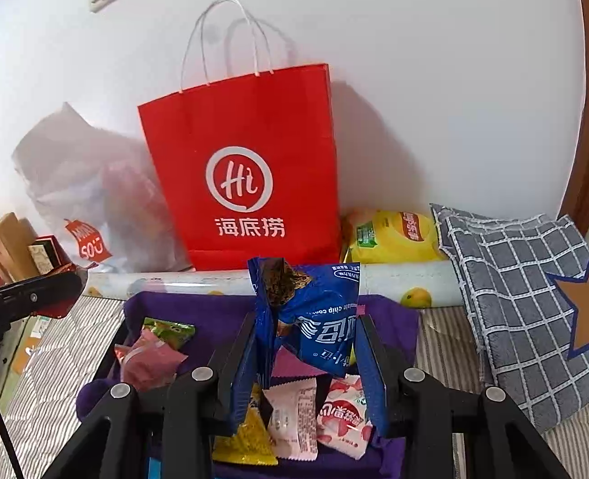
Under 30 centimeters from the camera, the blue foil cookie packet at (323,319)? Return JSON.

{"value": true}

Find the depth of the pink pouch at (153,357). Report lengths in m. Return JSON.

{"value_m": 0.213}

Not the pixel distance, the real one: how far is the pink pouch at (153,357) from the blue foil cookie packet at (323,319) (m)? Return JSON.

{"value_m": 0.190}

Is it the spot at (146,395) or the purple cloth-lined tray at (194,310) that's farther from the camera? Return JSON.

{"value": "purple cloth-lined tray at (194,310)"}

